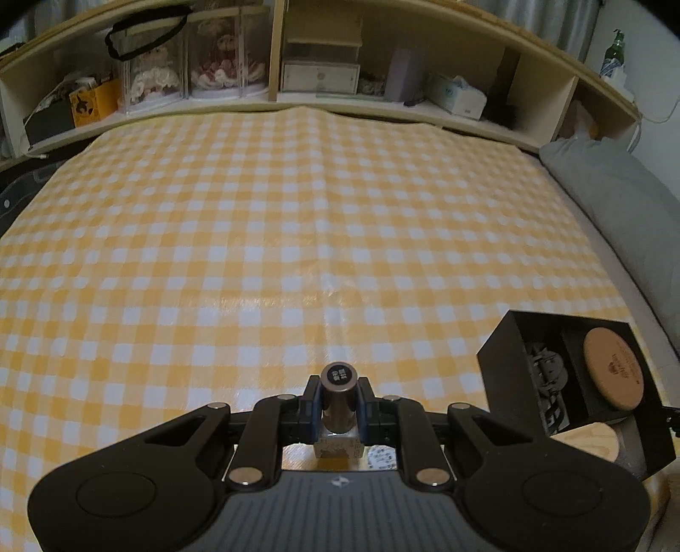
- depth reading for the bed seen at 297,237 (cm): 34.4
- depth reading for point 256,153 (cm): 42.8
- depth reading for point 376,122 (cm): 54.8
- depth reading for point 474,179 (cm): 47.7
